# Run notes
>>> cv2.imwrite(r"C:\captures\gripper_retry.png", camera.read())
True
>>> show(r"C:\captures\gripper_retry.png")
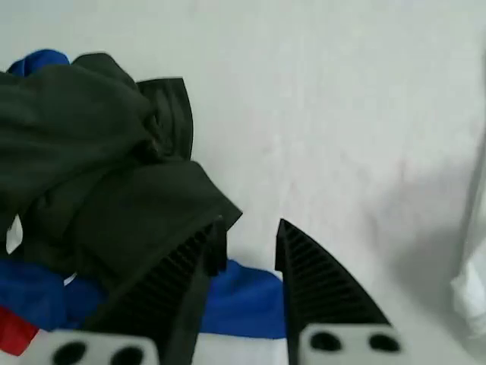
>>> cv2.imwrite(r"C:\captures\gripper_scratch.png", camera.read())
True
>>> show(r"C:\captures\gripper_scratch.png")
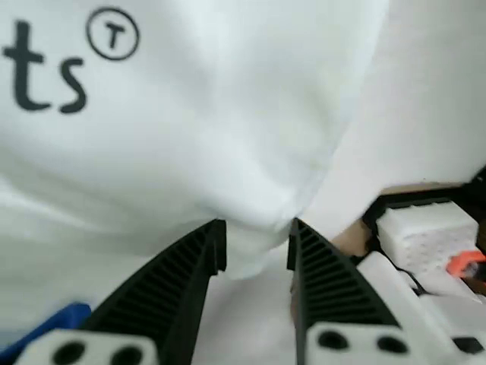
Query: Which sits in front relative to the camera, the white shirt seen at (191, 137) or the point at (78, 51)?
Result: The point at (78, 51)
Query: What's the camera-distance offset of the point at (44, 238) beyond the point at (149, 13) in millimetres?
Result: 31 millimetres
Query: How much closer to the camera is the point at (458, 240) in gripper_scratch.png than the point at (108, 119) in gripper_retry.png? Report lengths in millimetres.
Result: 29 millimetres
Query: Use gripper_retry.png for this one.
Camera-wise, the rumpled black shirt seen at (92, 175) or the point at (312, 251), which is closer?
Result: The point at (312, 251)
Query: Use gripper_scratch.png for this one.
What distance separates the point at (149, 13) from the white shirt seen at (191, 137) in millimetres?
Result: 38 millimetres
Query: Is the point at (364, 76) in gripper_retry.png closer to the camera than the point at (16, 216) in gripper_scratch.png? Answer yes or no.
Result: No
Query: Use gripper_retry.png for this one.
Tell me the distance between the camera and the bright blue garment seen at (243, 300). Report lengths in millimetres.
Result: 200 millimetres
